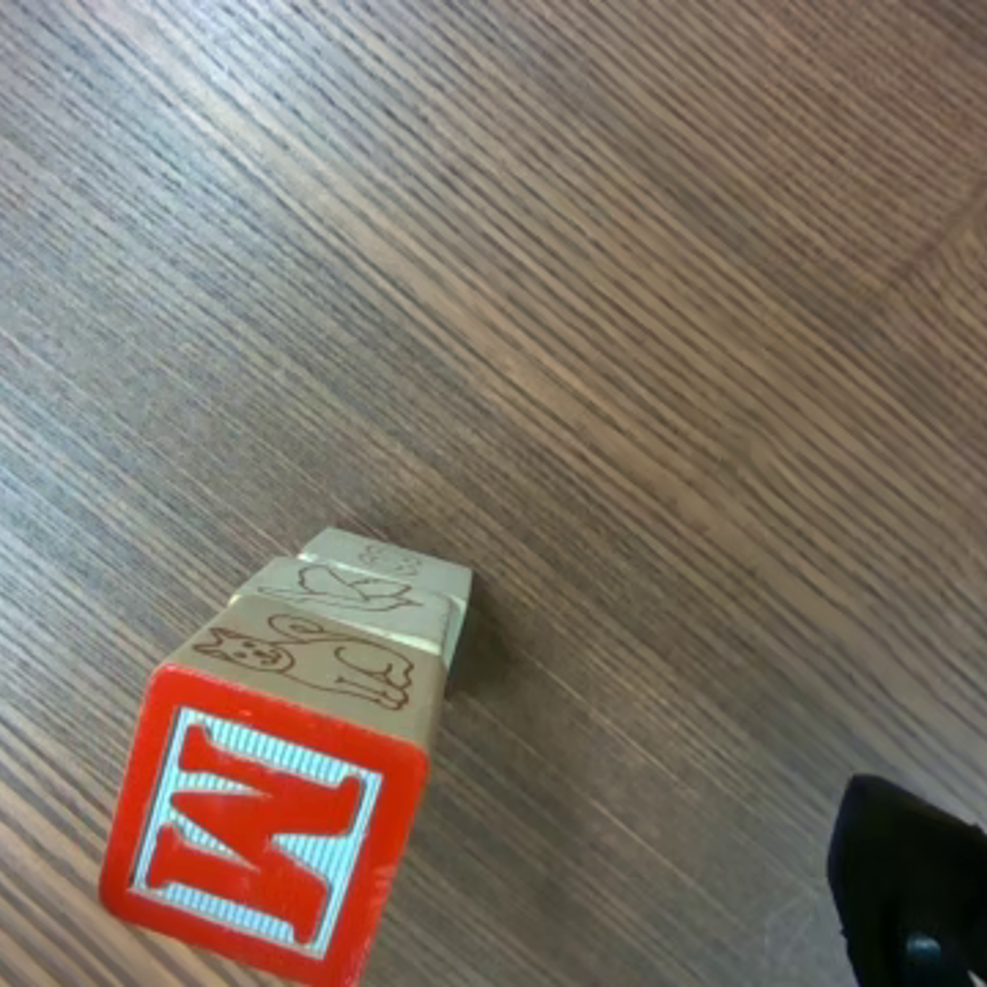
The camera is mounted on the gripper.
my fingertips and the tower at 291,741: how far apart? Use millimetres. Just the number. 16
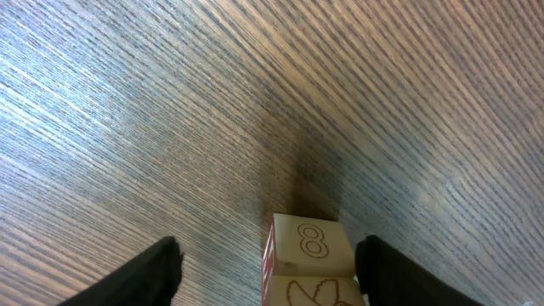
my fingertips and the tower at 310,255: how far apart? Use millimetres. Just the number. 16
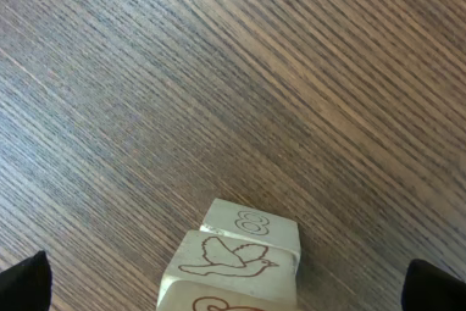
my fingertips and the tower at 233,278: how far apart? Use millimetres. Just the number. 6
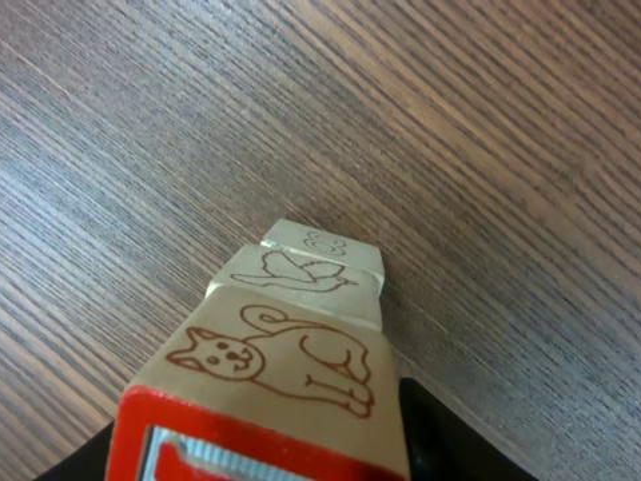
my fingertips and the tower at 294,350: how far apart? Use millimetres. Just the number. 37
